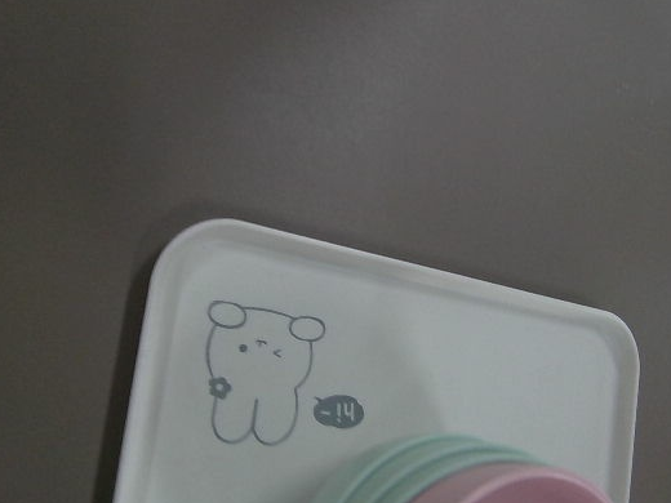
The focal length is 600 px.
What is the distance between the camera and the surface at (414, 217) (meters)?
0.328 meters or so.
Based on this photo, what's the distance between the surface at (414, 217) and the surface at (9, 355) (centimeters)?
Approximately 20.6 centimeters.
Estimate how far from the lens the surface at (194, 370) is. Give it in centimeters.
Around 26.6 centimeters.
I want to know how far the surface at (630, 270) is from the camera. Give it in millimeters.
That's 403 millimeters.
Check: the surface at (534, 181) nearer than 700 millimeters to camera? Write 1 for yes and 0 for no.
1
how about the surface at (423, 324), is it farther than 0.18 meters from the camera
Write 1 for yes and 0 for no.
1
